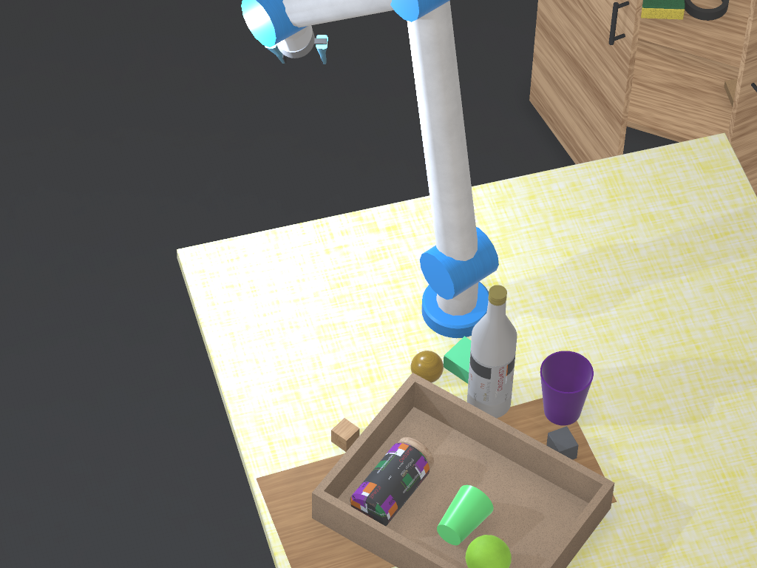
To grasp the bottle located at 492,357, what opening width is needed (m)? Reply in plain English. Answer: Close to 0.07m.
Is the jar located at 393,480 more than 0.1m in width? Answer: No
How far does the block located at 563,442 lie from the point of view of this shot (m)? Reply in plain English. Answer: About 4.57m from the camera.
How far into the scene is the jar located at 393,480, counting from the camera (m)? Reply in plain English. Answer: Somewhere near 4.47m.
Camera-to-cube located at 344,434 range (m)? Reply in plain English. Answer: The cube located at 344,434 sits about 4.58m away.
